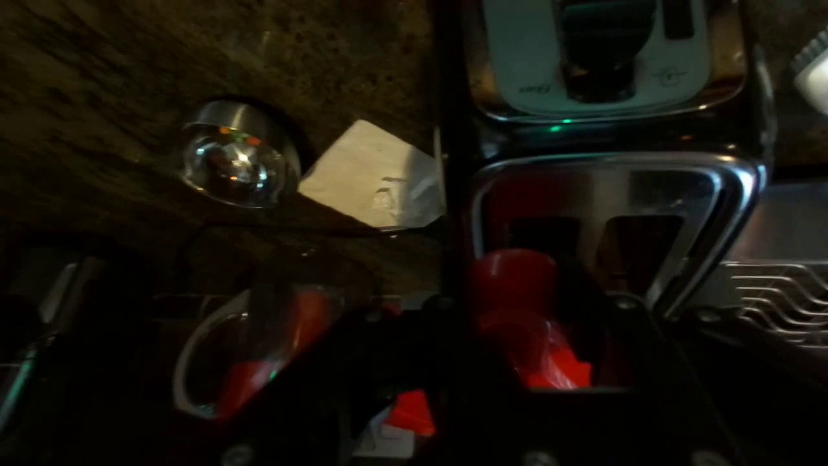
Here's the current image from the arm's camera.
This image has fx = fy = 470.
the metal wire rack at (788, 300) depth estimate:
56.2 centimeters
